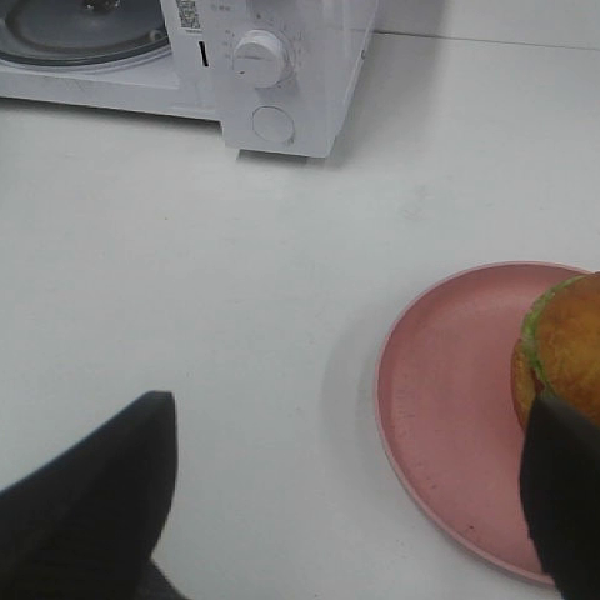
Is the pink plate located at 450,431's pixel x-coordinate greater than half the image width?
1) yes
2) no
1
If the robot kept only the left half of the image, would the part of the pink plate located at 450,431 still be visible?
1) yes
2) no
2
